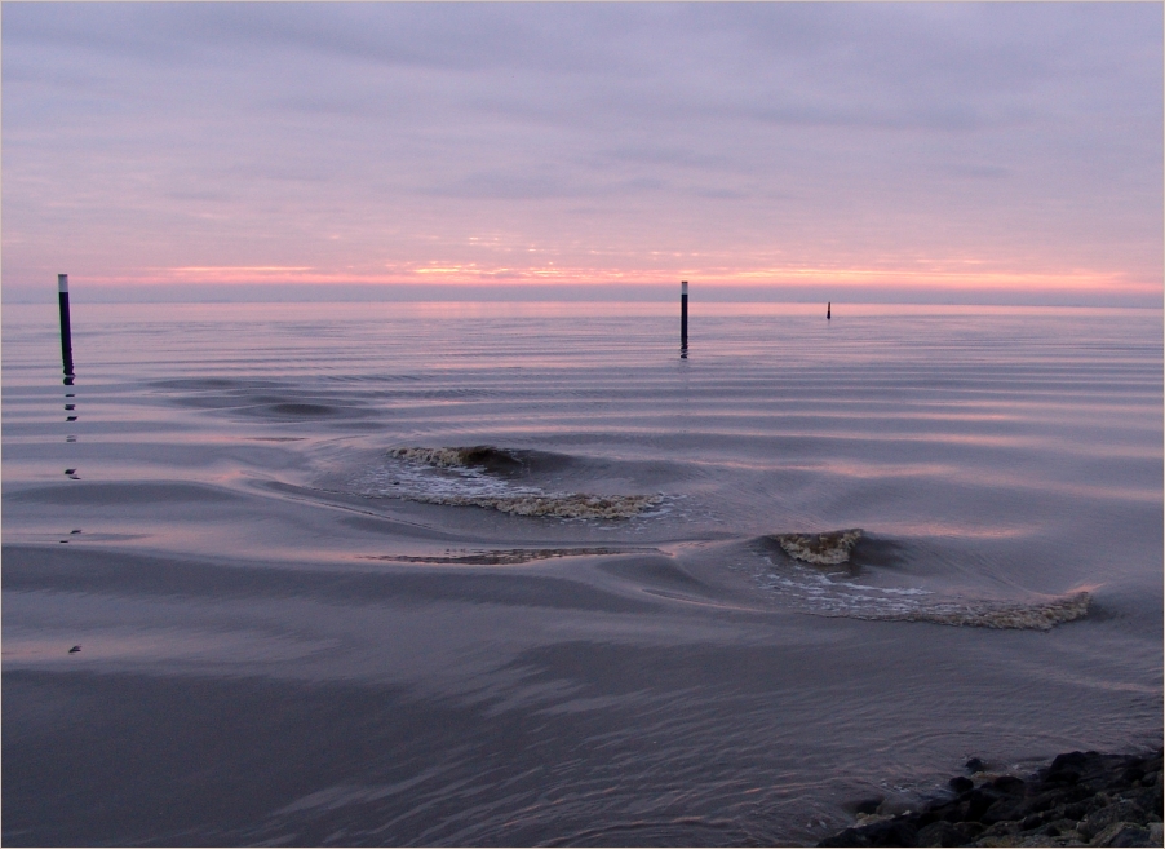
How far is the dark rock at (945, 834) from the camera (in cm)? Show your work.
Edges: (916, 835), (968, 838)
True span ~ 22.1 cm
Apparent span = sqrt((968 - 916)**2 + (838 - 835)**2) = 52 px
Focal length ~ 910 px
Distance = focal length * true span / apparent span = 910 * 22.1 / 52 = 386.8 cm
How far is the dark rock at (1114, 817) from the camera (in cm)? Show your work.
Edges: (1078, 830), (1144, 810)
True span ~ 28.0 cm
Apparent span = sqrt((1144 - 1078)**2 + (830 - 810)**2) = 69 px
Distance = focal length * true span / apparent span = 910 * 28.0 / 69 = 369.3 cm
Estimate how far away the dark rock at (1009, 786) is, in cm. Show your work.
Edges: (989, 784), (1024, 789)
True span ~ 17.0 cm
Apparent span = sqrt((1024 - 989)**2 + (789 - 784)**2) = 35 px
Distance = focal length * true span / apparent span = 910 * 17.0 / 35 = 442.0 cm
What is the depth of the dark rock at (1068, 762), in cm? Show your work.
Edges: (1050, 764), (1088, 760)
True span ~ 19.2 cm
Apparent span = sqrt((1088 - 1050)**2 + (764 - 760)**2) = 38 px
Distance = focal length * true span / apparent span = 910 * 19.2 / 38 = 459.8 cm
